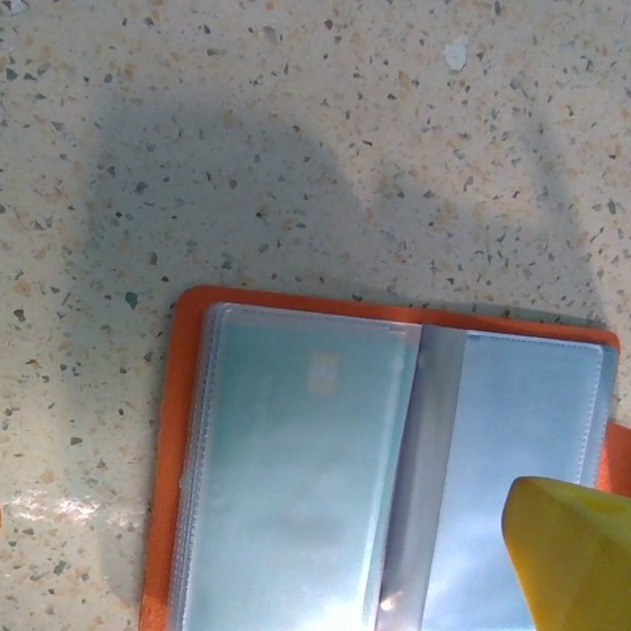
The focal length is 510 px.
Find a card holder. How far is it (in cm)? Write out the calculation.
Pixel: (299, 414)
Edge pixels: (185, 462), (392, 491)
Span in the image = √((392 − 185)² + (491 − 462)²) = 209 px
Actual span ≈ 5.8 cm
Distance from the camera = focal length × actual span / span in the image = 510 × 5.8 / 209 = 14.2 cm
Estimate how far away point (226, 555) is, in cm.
13.5
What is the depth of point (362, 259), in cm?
14.7
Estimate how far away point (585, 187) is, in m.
0.162
